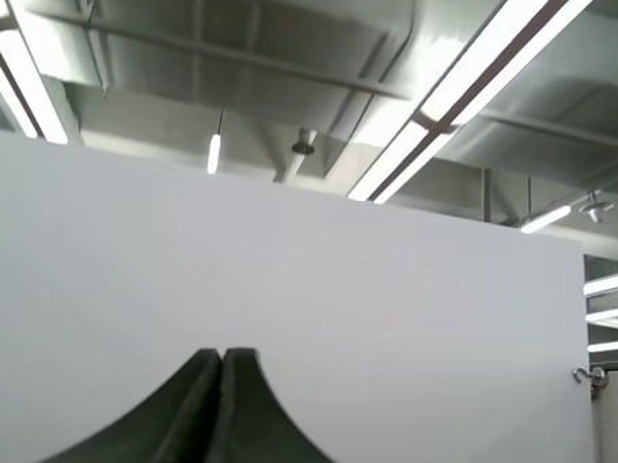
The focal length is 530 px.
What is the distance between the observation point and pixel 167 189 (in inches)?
16.39

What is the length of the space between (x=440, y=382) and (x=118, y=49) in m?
1.505

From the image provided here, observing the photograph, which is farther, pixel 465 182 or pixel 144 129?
pixel 144 129

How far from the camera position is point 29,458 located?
350mm

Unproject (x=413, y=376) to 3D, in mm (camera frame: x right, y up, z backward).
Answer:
(85, -118, -433)

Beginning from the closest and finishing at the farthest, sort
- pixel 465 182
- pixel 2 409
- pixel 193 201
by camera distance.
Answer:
pixel 2 409 → pixel 193 201 → pixel 465 182

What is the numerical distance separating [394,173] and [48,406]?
1.623 meters

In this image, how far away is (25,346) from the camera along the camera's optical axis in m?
0.366

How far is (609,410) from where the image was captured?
469 mm

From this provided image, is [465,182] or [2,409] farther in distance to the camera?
[465,182]

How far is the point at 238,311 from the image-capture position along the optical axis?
409 millimetres

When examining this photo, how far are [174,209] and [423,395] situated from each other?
250 mm

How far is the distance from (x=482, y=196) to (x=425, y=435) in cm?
212.9

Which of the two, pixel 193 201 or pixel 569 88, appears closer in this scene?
pixel 193 201

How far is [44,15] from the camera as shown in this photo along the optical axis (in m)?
1.560

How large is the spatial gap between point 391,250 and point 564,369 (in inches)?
7.41

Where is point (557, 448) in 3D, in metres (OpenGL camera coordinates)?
(0.210, -0.184, -0.453)

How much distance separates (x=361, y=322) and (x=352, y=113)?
52.76 inches

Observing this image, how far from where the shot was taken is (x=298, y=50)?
145.8cm

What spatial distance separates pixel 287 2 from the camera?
1.301 metres

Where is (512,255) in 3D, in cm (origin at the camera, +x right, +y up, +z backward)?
(18.3, -2.2, -48.1)

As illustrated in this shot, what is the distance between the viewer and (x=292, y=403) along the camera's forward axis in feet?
1.323

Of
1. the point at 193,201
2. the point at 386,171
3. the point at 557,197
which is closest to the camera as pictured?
the point at 193,201
